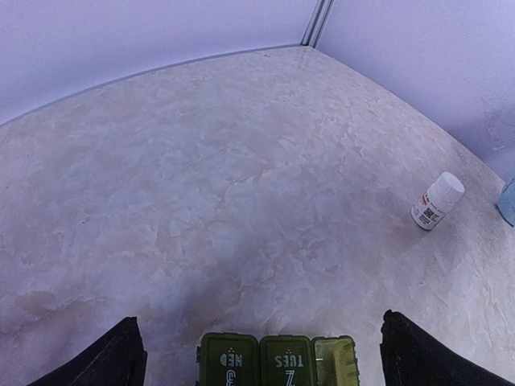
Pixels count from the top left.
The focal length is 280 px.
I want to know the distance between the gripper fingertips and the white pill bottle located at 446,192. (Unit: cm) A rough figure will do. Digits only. 23
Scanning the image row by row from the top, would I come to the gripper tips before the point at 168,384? yes
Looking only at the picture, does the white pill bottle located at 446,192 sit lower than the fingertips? no
